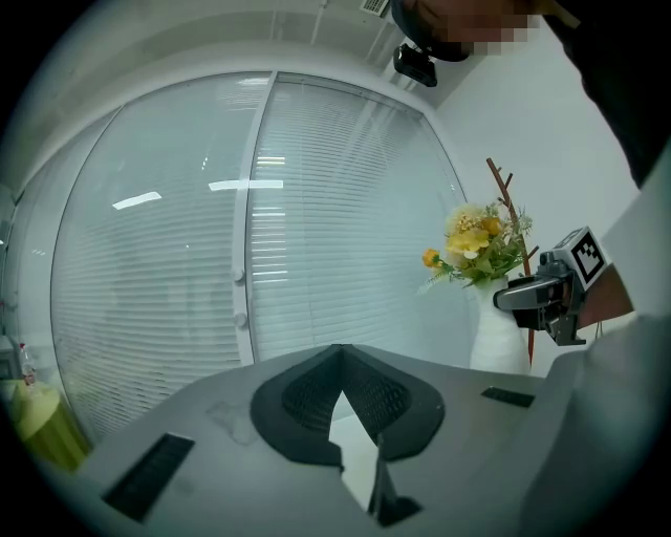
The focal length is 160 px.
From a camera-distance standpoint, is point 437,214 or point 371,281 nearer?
point 371,281

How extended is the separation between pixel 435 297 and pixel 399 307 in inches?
6.81

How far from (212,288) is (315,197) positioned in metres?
0.366

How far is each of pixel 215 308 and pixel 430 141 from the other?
4.190 ft

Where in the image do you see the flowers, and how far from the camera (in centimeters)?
(477, 236), 17.0 centimeters

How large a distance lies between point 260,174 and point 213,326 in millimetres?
430

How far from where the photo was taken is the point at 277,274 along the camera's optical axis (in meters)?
0.376

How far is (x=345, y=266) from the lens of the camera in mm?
431

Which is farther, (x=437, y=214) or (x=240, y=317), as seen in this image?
(x=437, y=214)

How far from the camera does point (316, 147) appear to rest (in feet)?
1.541

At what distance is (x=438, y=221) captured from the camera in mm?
587

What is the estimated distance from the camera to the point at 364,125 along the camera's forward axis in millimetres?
566

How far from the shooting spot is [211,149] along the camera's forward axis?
13.92 inches

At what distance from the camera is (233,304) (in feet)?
1.083

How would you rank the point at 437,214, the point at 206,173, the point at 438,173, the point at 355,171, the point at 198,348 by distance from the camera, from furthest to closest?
the point at 438,173 > the point at 437,214 > the point at 355,171 > the point at 206,173 > the point at 198,348

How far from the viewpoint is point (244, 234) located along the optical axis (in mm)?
361

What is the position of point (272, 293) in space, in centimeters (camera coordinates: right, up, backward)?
(-15.8, -6.3, -36.5)

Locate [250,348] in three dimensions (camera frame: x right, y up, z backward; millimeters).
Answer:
(-207, -195, -325)
